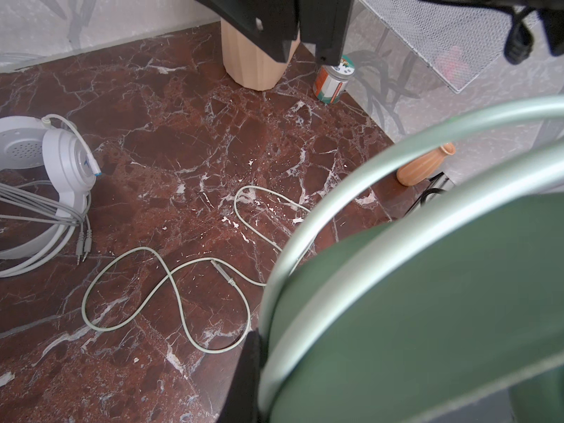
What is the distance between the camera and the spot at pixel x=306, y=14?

0.105 m

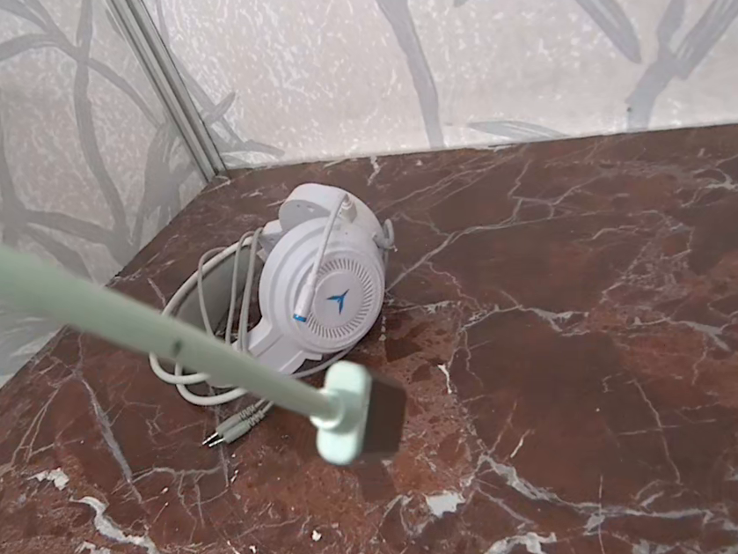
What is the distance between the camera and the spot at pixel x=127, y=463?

0.457 m

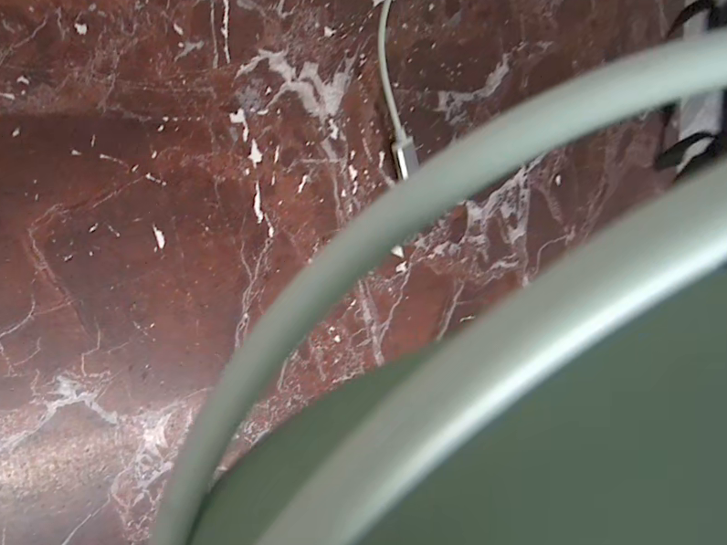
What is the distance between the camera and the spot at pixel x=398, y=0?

0.472 m

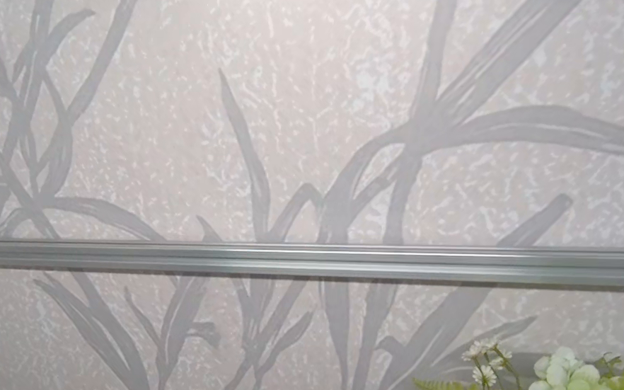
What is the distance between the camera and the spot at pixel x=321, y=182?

0.575 m

